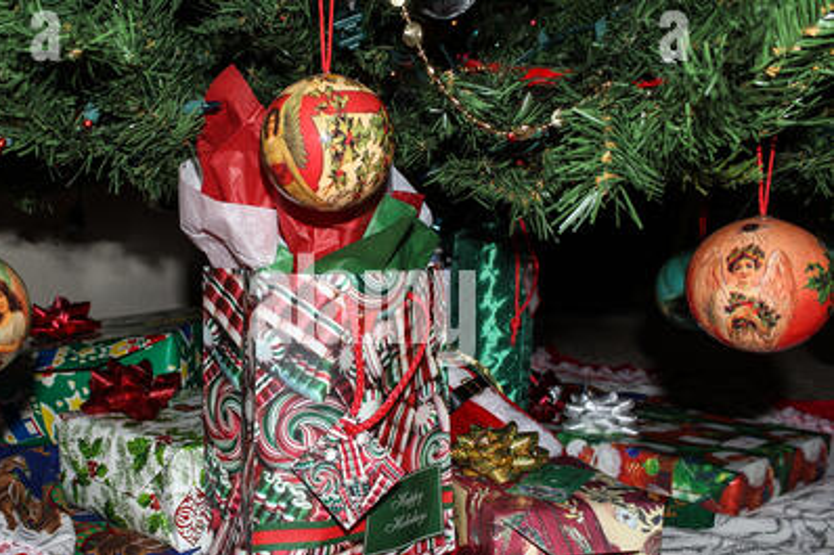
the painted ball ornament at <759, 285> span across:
7.7 cm.
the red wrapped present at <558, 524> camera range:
72.2 cm.
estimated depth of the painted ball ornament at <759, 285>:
63.1 cm.
